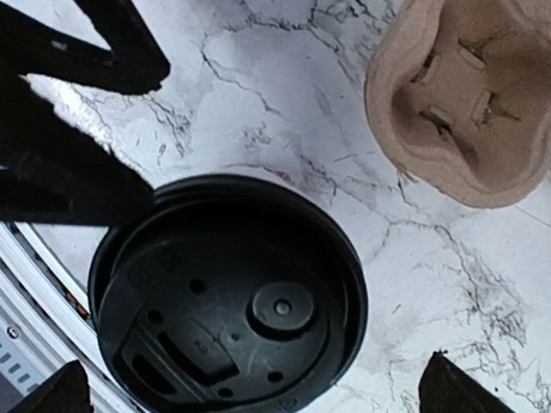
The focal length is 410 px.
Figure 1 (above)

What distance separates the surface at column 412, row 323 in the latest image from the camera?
25.6 cm

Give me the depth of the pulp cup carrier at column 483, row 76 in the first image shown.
20.3 cm

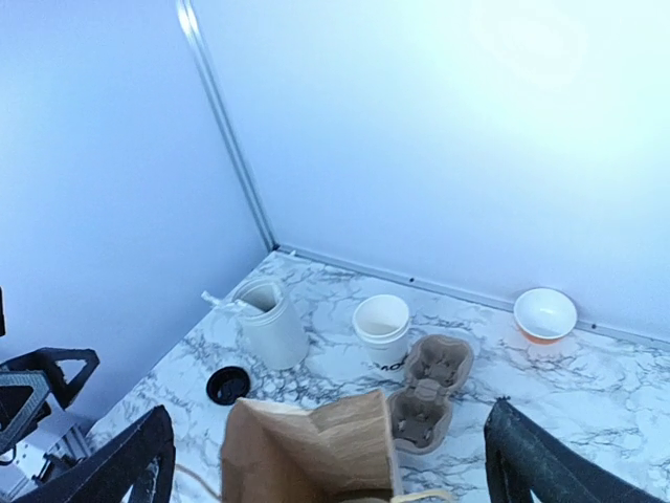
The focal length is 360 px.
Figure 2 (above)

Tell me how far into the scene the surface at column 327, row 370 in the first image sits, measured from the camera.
11.6 cm

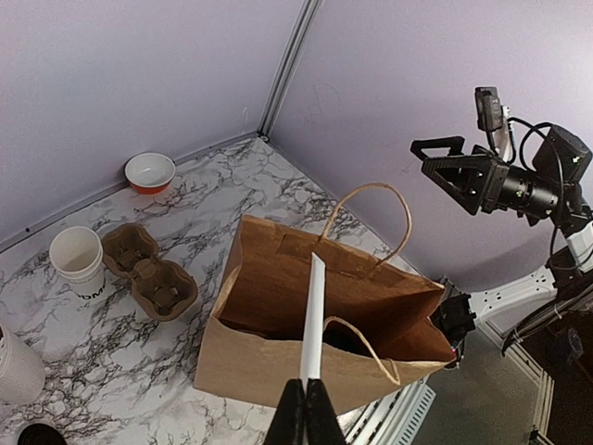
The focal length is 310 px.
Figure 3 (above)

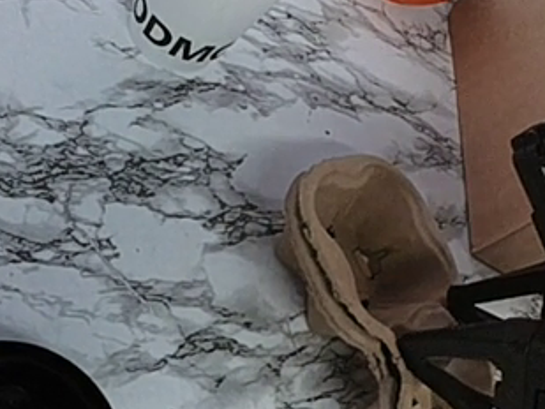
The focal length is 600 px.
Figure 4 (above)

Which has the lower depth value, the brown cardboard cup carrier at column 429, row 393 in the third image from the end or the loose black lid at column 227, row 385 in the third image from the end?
the brown cardboard cup carrier

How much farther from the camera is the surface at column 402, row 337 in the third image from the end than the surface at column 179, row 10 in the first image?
33.5 cm

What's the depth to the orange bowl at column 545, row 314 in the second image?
57.1 cm

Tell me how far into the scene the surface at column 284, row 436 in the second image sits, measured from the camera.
30.1 cm

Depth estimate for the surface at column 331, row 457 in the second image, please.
32.7 cm

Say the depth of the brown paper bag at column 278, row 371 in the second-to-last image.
30.6 cm

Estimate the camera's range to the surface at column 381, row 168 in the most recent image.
33.9 cm

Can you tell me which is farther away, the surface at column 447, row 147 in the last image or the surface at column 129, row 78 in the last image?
the surface at column 447, row 147 in the last image

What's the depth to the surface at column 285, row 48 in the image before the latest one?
79.0 cm

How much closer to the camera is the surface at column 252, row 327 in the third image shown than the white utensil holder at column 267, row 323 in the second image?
8.7 cm

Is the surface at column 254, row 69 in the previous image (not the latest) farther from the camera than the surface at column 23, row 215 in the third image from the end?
yes

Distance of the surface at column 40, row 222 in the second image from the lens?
54.9 cm

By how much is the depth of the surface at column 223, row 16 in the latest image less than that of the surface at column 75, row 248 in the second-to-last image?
10.1 cm

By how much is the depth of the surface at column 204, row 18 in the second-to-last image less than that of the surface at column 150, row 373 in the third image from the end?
20.7 cm

